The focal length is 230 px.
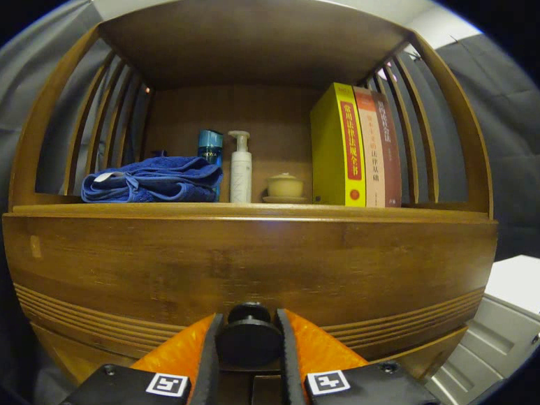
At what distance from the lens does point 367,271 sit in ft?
0.47

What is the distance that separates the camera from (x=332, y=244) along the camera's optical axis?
143mm

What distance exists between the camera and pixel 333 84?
1.241 ft

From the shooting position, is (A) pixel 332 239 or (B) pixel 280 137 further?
(B) pixel 280 137

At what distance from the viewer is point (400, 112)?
34.9cm

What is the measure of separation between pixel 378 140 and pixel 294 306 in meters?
0.36

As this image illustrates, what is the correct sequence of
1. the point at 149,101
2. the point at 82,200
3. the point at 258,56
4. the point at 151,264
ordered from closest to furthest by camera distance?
the point at 151,264, the point at 82,200, the point at 258,56, the point at 149,101

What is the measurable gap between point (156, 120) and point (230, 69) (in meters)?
0.24

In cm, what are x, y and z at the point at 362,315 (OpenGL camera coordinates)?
(7.2, -9.4, -14.2)

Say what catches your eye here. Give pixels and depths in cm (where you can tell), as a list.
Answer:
- white pump bottle (240,169): 47.3 cm
- countertop (245,211): 14.5 cm
- white cabinet (504,315)
- saucer (284,200)
- dark blue bottle (210,146): 45.1 cm
- folded blue towel (154,181): 23.5 cm

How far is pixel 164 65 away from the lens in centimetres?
40.5

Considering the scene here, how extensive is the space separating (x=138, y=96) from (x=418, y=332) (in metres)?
0.70

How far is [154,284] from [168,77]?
1.903 feet

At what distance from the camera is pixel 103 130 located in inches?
13.11

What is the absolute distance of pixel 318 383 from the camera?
5.6 centimetres

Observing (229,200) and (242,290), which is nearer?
(242,290)

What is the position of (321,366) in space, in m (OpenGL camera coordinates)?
(0.025, -0.081, -0.073)

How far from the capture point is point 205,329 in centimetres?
11.1
